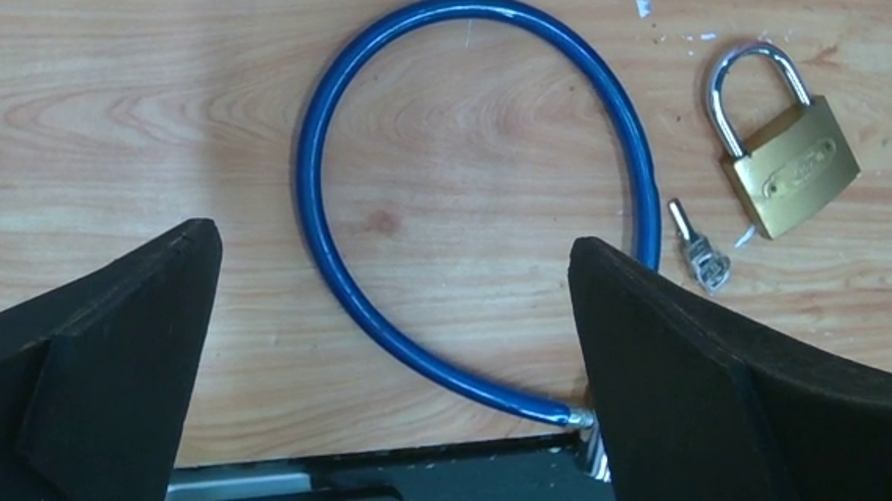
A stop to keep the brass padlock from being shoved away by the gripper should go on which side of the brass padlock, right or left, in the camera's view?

right

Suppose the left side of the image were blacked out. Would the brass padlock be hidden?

no

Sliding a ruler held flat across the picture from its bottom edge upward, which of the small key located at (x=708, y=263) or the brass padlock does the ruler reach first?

the small key

